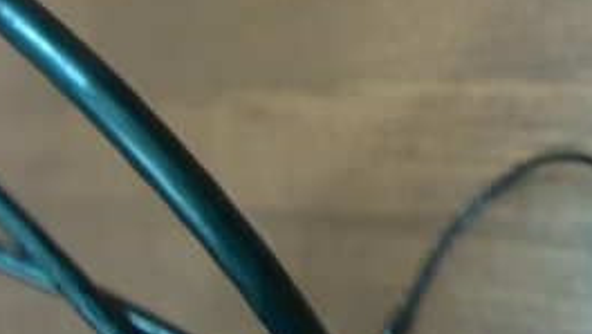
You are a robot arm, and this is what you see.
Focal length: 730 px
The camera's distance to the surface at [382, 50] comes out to 42.1 cm.
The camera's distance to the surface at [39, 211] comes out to 57.5 cm.
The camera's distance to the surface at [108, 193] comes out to 53.2 cm.
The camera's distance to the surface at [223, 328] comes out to 42.7 cm.
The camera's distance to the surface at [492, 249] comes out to 34.1 cm.
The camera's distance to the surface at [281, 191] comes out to 43.4 cm.
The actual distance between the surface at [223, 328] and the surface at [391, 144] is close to 14.3 cm.
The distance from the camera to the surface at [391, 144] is 39.6 cm.
